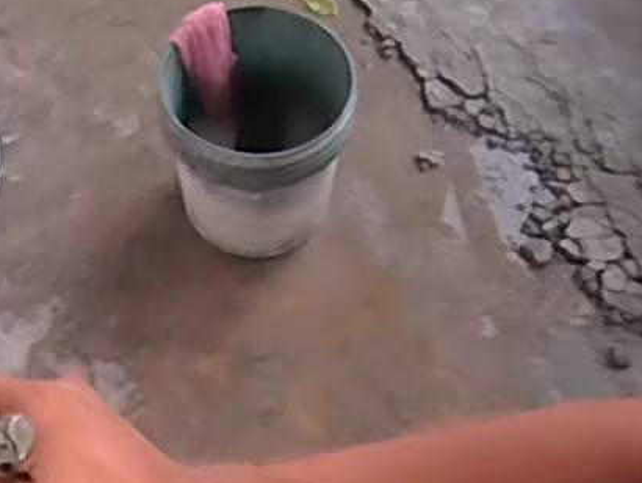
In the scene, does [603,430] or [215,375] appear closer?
[603,430]

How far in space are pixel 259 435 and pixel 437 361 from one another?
13.15 inches

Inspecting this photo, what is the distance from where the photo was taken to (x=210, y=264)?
1.655 metres

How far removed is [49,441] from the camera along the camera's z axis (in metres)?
0.391

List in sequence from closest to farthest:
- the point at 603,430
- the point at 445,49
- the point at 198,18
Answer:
the point at 603,430
the point at 198,18
the point at 445,49

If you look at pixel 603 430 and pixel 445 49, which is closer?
pixel 603 430

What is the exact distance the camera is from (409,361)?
1620mm

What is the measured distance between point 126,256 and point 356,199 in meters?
0.435

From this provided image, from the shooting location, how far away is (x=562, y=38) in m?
2.083

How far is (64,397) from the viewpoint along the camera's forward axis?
411 mm

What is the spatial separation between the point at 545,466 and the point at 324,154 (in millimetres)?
1090

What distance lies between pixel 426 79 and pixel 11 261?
0.908 m

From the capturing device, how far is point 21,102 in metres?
1.705

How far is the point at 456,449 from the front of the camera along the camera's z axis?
40.5 centimetres

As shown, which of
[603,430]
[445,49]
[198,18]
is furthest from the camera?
[445,49]

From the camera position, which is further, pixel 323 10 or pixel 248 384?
pixel 323 10

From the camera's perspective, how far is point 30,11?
79.94 inches

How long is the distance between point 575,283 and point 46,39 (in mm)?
1215

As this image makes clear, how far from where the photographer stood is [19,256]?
5.480ft

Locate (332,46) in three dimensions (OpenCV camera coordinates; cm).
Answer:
(1.9, -31.8, 155.0)

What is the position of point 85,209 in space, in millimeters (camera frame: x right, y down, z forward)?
(-434, -59, 1716)

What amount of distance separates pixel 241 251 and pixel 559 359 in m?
0.569

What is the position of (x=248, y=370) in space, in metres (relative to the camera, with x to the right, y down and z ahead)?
(-0.120, 0.211, 1.551)
